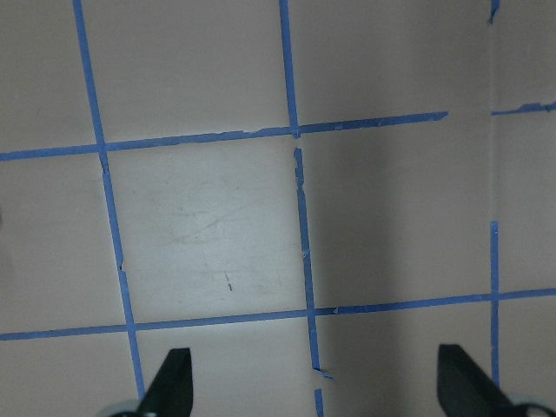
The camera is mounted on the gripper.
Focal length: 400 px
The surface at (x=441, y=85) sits 48.1 cm from the camera.
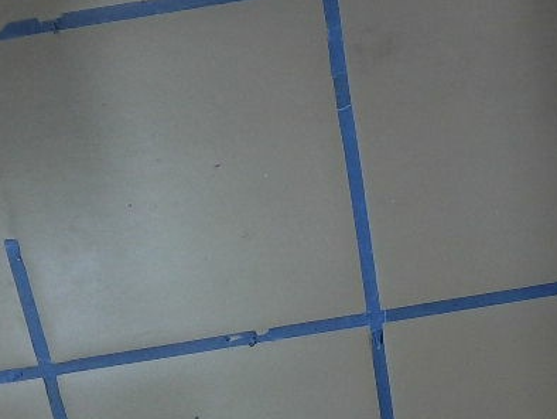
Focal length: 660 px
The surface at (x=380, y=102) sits 44.9 cm from the camera.
